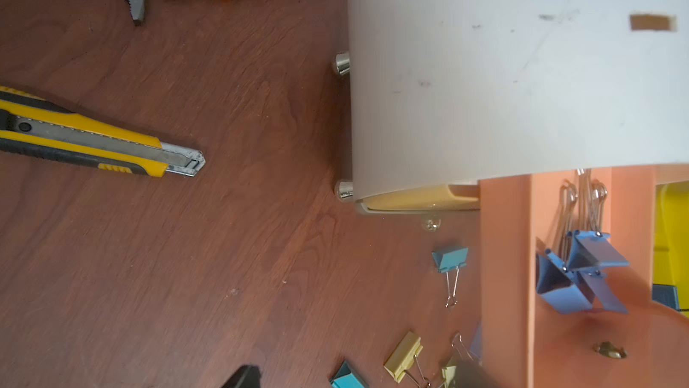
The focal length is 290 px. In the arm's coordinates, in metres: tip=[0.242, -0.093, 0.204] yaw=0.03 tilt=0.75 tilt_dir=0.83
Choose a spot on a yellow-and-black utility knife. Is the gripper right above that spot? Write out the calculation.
Yellow-and-black utility knife: at (26, 129)
Going straight down, the gripper lands at: (242, 278)
Gap right in the image ≈ -0.132 m
Gap up in the image ≈ 0.102 m
Image right, in the arm's axes = (cos(yaw), sin(yaw)) = (cos(0.03), sin(0.03)) = (1.000, 0.030)
Image up, in the arm's axes = (-sin(yaw), cos(yaw)) = (-0.030, 1.000)
Move = gap right * image right + gap up * image up = -0.132 * (1.000, 0.030) + 0.102 * (-0.030, 1.000) = (-0.135, 0.098) m
New position = tip + move = (0.242, -0.093) + (-0.135, 0.098) = (0.107, 0.005) m
Distance to move = sqrt((-0.135)^2 + 0.098^2) = 0.167 m
Lined up (within 0.02 m)? 0.167 >= 0.02, so no
